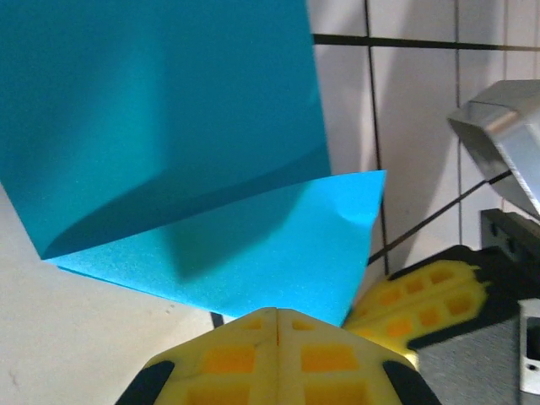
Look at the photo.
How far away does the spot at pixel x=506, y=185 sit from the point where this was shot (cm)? About 12.1cm.
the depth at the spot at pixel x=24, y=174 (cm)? About 7.1cm.
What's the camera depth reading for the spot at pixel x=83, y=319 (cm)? About 8.1cm.
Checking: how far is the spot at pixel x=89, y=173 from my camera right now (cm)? About 7.9cm.
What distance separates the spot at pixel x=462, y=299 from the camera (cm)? About 12.6cm.
